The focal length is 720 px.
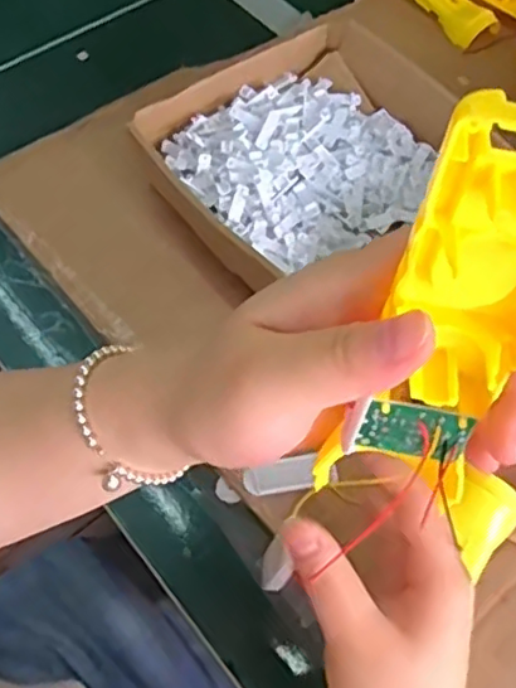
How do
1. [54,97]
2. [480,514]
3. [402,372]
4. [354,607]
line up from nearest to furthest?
[402,372], [354,607], [480,514], [54,97]

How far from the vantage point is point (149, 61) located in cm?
68.1

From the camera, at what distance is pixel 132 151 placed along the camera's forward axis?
1.874 feet

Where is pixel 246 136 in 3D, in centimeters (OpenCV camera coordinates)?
(-0.9, -16.2, 55.9)

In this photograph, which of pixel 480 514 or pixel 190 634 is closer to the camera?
pixel 480 514

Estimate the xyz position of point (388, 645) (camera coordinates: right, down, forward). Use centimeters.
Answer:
(5.1, 11.9, 29.4)

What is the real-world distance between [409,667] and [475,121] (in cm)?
22.2

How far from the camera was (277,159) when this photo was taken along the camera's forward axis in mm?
558

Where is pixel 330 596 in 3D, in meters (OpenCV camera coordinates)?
(0.029, 0.101, 0.296)

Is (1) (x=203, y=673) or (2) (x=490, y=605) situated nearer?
(2) (x=490, y=605)

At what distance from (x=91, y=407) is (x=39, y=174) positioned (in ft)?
1.243

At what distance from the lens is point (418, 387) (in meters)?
0.222

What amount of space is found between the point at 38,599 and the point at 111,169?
336 mm

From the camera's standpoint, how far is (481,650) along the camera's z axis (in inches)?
16.63

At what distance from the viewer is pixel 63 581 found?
54.4cm

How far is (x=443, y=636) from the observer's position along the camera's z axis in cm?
29.7

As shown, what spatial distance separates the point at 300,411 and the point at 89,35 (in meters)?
0.597

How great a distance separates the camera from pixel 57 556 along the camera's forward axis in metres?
0.557

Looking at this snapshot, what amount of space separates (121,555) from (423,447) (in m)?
0.379

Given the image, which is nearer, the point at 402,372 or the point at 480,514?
the point at 402,372

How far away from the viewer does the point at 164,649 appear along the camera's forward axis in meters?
0.527

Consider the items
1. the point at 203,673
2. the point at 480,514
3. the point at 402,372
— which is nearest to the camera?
the point at 402,372

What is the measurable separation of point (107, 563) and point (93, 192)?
0.977ft
